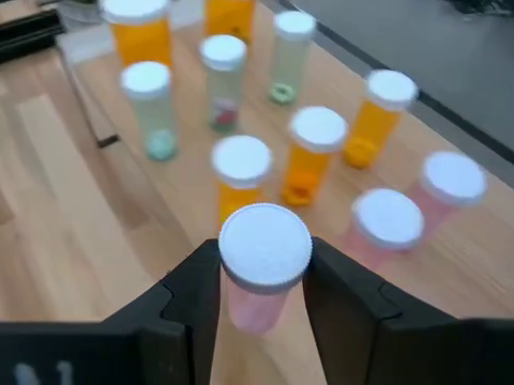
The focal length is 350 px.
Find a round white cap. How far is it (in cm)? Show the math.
Location: (453, 176)
Endpoints: (422, 179), (485, 179)
Apparent span = 485 - 422 = 63 px
Physical span ≈ 2.8 cm
Distance from the camera = focal length * physical span / apparent span = 350 * 2.8 / 63 = 15.6 cm
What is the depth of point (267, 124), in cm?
25.8
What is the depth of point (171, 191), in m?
0.223
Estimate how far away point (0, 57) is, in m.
0.525
